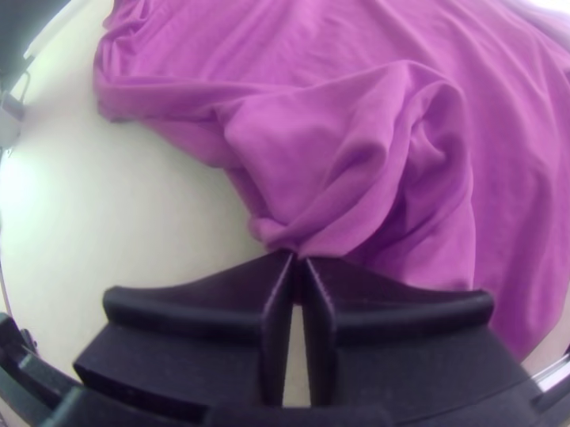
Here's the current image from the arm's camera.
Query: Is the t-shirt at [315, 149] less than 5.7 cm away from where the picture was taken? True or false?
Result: False
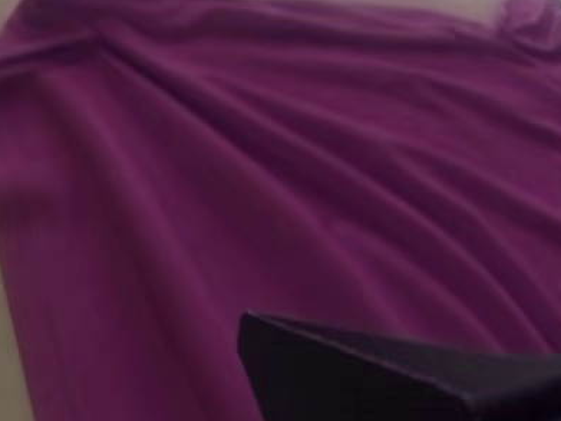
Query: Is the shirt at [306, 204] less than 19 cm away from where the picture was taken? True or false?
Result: False
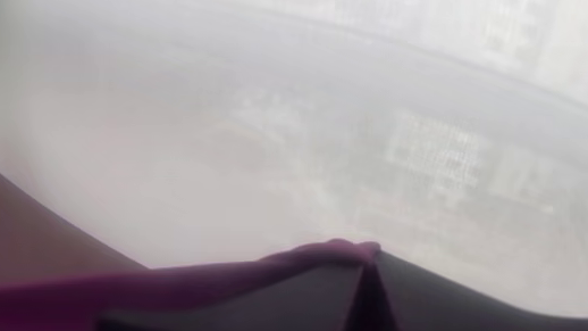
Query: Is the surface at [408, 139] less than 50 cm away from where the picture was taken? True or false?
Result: True
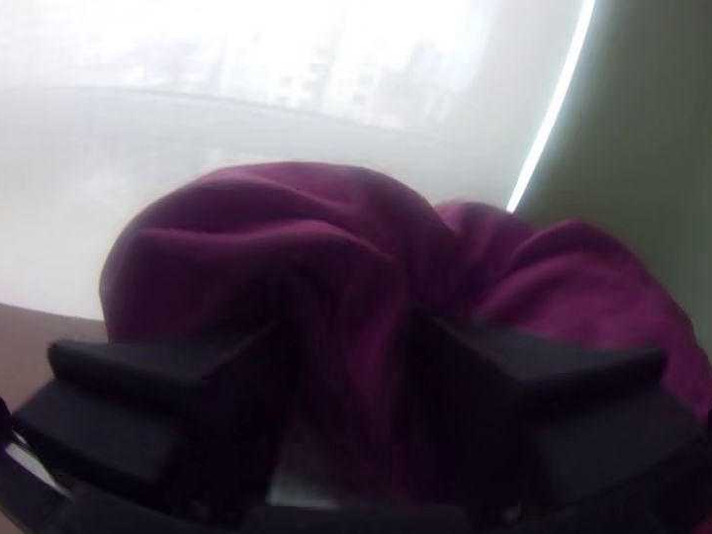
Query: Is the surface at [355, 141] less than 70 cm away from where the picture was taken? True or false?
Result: True
